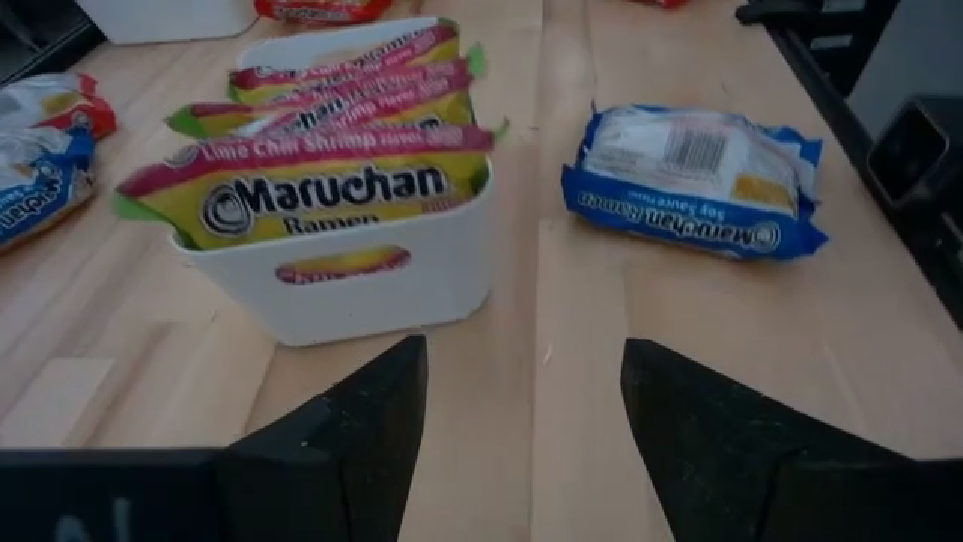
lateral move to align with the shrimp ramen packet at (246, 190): Left by 10 centimeters.
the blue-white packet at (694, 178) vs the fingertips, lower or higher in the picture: Higher.
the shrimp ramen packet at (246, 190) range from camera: 18 centimeters.
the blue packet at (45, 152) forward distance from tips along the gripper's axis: 26 centimeters.
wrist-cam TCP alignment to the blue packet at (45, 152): Left by 33 centimeters, then up by 2 centimeters.
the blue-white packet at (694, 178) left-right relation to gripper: Right.
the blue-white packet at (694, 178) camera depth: 26 centimeters.
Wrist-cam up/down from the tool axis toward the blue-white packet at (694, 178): Up.
